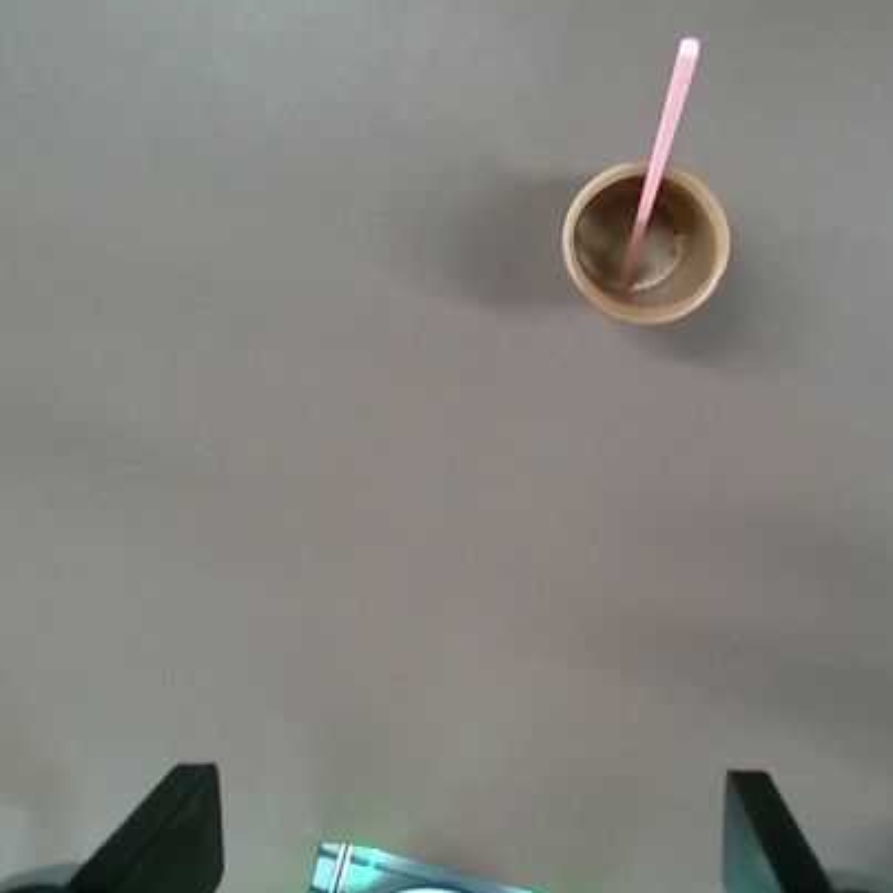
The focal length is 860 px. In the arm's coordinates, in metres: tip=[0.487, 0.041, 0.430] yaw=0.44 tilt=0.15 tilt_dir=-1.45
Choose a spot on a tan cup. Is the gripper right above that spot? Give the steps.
Tan cup: at (701, 258)
Spot straight below the gripper: (545, 400)
Error right in the picture ≈ 0.089 m
Error up in the picture ≈ 0.094 m
Picture right, in the arm's axes = (cos(yaw), sin(yaw)) = (cos(0.44), sin(0.44)) = (0.905, 0.426)
Picture up, in the arm's axes = (-sin(yaw), cos(yaw)) = (-0.426, 0.905)
Move = error right × picture right + error up × picture up = 0.089 × (0.905, 0.426) + 0.094 × (-0.426, 0.905) = (0.041, 0.123) m
Goal = tip + move = (0.487, 0.041) + (0.041, 0.123) = (0.528, 0.164) m
Length of the move = √(0.041² + 0.123²) = 0.130 m
Lined up (within 0.02 m)? 0.130 ≥ 0.02, so no
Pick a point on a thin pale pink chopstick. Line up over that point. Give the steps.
Thin pale pink chopstick: at (688, 58)
Spot straight below the gripper: (545, 400)
Error right in the picture ≈ 0.063 m
Error up in the picture ≈ 0.171 m
Picture right, in the arm's axes = (cos(yaw), sin(yaw)) = (cos(0.44), sin(0.44)) = (0.905, 0.426)
Picture up, in the arm's axes = (-sin(yaw), cos(yaw)) = (-0.426, 0.905)
Move = error right × picture right + error up × picture up = 0.063 × (0.905, 0.426) + 0.171 × (-0.426, 0.905) = (-0.016, 0.182) m
Goal = tip + move = (0.487, 0.041) + (-0.016, 0.182) = (0.471, 0.223) m
Length of the move = √((-0.016)² + 0.182²) = 0.183 m
Already lined up (within 0.02 m)? 0.183 ≥ 0.02, so no
